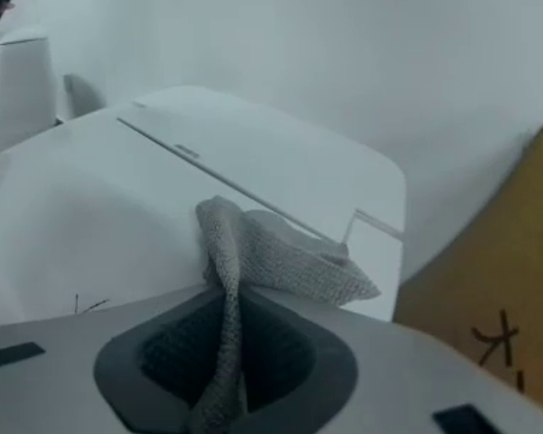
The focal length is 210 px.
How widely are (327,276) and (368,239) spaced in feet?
0.264

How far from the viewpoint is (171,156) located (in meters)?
0.194

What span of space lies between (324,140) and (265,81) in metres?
0.211

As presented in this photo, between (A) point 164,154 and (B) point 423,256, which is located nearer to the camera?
(A) point 164,154

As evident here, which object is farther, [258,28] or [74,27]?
[74,27]

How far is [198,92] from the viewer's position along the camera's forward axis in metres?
0.325

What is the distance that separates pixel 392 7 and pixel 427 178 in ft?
0.992

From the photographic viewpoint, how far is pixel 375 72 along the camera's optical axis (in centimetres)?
29.9

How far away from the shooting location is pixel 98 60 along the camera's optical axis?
49.0cm

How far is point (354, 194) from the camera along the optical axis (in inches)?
8.50

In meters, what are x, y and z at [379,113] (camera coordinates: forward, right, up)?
(0.339, 0.197, 0.173)

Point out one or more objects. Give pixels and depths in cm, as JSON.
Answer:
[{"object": "cloth", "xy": [272, 262], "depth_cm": 12.0}, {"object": "lid", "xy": [99, 181], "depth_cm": 15.2}]

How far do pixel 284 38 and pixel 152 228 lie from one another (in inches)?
15.46

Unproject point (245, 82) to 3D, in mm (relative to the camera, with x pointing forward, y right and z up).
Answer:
(394, -48, 283)

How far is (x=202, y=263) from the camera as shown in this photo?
0.135m

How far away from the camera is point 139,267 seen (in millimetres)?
121

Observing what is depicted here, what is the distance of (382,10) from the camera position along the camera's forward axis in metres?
0.230

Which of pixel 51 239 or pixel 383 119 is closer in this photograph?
pixel 51 239
